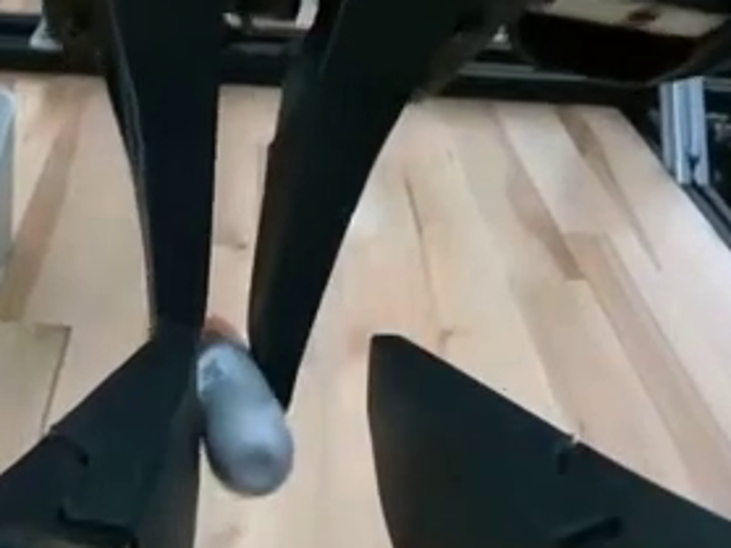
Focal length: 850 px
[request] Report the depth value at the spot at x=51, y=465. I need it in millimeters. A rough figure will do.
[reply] Approximately 67 mm
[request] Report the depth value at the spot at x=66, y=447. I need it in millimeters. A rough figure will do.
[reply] Approximately 71 mm
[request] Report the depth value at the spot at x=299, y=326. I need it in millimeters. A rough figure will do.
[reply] Approximately 132 mm
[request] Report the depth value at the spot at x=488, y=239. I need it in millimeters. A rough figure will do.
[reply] Approximately 497 mm
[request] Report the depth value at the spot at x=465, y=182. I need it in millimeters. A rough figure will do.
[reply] Approximately 545 mm
